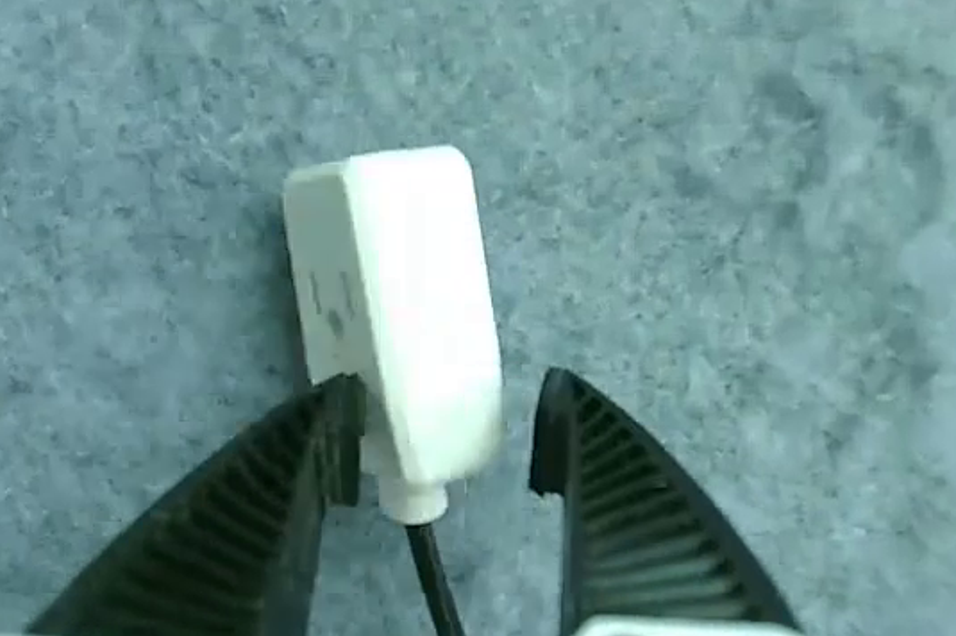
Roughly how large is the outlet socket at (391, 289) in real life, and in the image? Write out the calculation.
Real size ≈ 5.4 cm
Edges: (371, 152), (427, 521)
Apparent size = √((427 − 371)² + (521 − 152)²) = 373 px
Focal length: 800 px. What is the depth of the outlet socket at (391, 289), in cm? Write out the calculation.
Distance = focal length × real size ÷ apparent size = 800 × 5.4 ÷ 373 = 11.6 cm
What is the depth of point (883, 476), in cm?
14.5
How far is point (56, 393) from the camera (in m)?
0.136
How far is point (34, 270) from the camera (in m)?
0.134
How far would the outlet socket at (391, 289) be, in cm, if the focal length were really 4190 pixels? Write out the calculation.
Distance = focal length × real size ÷ apparent size = 4190 × 5.4 ÷ 373 = 60.7 cm
